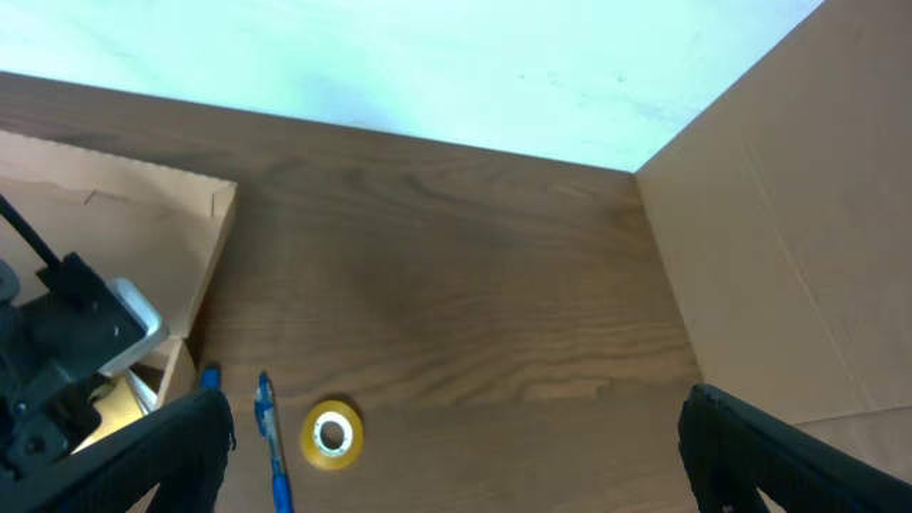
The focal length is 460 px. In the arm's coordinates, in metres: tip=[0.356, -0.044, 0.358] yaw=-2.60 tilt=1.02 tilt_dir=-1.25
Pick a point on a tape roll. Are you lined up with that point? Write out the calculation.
Tape roll: pixel (328, 456)
Where the gripper would land if lowered straight down: (308, 510)
Offset right in the picture ≈ 0.009 m
Offset up in the picture ≈ 0.041 m
Picture right, in the arm's axes = (cos(yaw), sin(yaw)) = (cos(-2.60), sin(-2.60)) = (-0.857, -0.516)
Picture up, in the arm's axes = (-sin(yaw), cos(yaw)) = (0.516, -0.857)
Move = offset right × picture right + offset up × picture up = 0.009 × (-0.857, -0.516) + 0.041 × (0.516, -0.857) = (0.013, -0.040) m
Goal = tip + move = (0.356, -0.044) + (0.013, -0.040) = (0.369, -0.084) m
Length of the move = √(0.013² + (-0.040)²) = 0.042 m
Lined up (within 0.02 m)? 0.042 ≥ 0.02, so no
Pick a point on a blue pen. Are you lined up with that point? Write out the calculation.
Blue pen: pixel (264, 406)
Where the gripper would land if lowered straight down: (308, 510)
Offset right in the picture ≈ -0.051 m
Offset up in the picture ≈ 0.080 m
Picture right, in the arm's axes = (cos(yaw), sin(yaw)) = (cos(-2.60), sin(-2.60)) = (-0.857, -0.516)
Picture up, in the arm's axes = (-sin(yaw), cos(yaw)) = (0.516, -0.857)
Move = offset right × picture right + offset up × picture up = -0.051 × (-0.857, -0.516) + 0.080 × (0.516, -0.857) = (0.085, -0.042) m
Goal = tip + move = (0.356, -0.044) + (0.085, -0.042) = (0.441, -0.086) m
Length of the move = √(0.085² + (-0.042)²) = 0.095 m
Lined up (within 0.02 m)? 0.095 ≥ 0.02, so no
